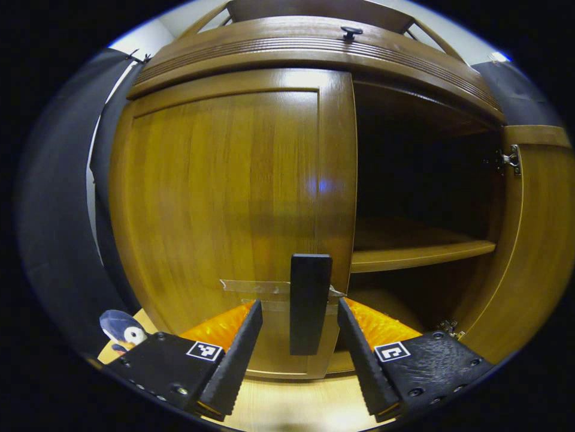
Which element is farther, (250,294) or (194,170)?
(250,294)

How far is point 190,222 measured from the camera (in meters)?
0.165

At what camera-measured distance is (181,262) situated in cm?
17.5

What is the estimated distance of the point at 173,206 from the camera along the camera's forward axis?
162 mm

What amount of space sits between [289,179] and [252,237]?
0.214 feet

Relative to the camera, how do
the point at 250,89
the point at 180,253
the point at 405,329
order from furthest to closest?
the point at 180,253
the point at 250,89
the point at 405,329

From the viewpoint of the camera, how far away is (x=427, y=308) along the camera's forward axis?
30.5cm

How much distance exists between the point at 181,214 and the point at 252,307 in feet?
0.373

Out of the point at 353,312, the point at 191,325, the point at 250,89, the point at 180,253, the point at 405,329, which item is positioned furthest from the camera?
the point at 191,325

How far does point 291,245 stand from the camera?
6.50 inches

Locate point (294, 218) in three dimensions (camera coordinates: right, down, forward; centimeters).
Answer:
(0.6, 0.3, 16.0)

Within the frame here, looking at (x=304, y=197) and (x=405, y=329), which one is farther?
(x=304, y=197)

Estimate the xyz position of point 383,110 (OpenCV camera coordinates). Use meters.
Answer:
(0.124, -0.163, 0.198)

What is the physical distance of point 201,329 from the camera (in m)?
0.086

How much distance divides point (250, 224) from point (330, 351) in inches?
7.87

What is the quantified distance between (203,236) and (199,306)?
106 mm

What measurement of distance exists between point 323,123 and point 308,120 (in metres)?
0.012

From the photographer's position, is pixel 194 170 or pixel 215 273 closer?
pixel 194 170

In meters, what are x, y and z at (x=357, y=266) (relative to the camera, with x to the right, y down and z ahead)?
(0.063, 0.052, 0.159)

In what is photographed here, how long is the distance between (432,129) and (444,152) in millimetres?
89

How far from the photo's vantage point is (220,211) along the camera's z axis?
0.530ft

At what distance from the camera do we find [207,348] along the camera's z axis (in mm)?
63

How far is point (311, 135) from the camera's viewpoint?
5.66 inches
